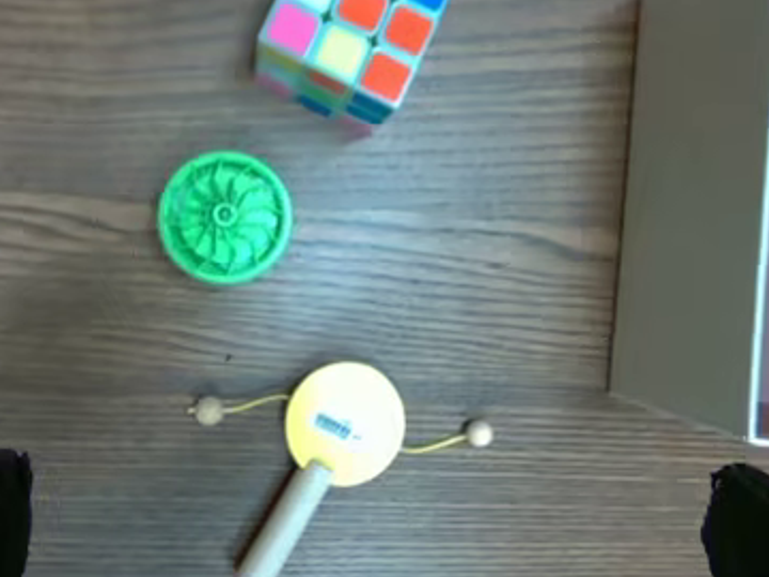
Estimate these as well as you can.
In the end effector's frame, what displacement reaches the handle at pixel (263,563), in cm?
The move is 4.2 cm left, 16.0 cm down and 11.7 cm forward.

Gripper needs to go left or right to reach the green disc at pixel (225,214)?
My answer: left.

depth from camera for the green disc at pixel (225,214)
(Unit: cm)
Depth: 26.6 cm.

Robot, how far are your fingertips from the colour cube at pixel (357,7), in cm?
19.0 cm away.

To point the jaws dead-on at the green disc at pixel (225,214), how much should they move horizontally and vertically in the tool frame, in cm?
Aligning the claw with the green disc at pixel (225,214) in gripper coordinates takes 5.6 cm left and 3.5 cm down.

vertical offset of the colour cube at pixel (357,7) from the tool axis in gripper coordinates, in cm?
For the arm to point straight at the colour cube at pixel (357,7), its up/down shift in the end effector's frame is 3.9 cm up.

